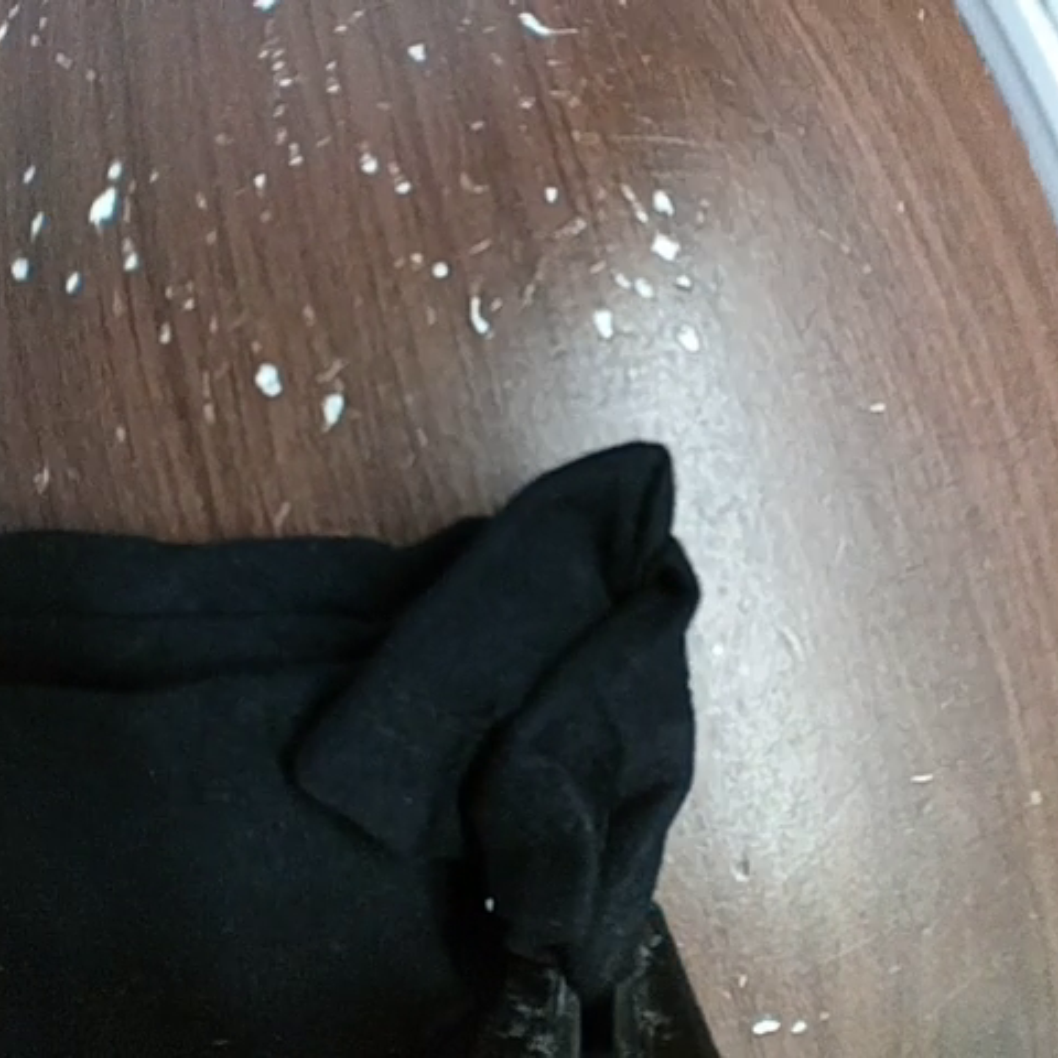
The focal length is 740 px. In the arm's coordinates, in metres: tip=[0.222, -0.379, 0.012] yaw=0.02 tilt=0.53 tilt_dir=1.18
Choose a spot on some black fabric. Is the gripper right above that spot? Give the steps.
Black fabric: at (206, 799)
Going straight down, the gripper lands at: (585, 912)
Error right in the picture ~ -0.052 m
Error up in the picture ~ 0.020 m
Picture right, in the arm's axes = (cos(yaw), sin(yaw)) = (cos(0.02), sin(0.02)) = (1.000, 0.020)
Picture up, in the arm's axes = (-sin(yaw), cos(yaw)) = (-0.020, 1.000)
Move = error right * picture right + error up * picture up = -0.052 * (1.000, 0.020) + 0.020 * (-0.020, 1.000) = (-0.052, 0.019) m
Goal = tip + move = (0.222, -0.379) + (-0.052, 0.019) = (0.170, -0.360) m
Distance to move = sqrt((-0.052)**2 + 0.019**2) = 0.055 m
Lined up (within 0.02 m)? 0.055 >= 0.02, so no
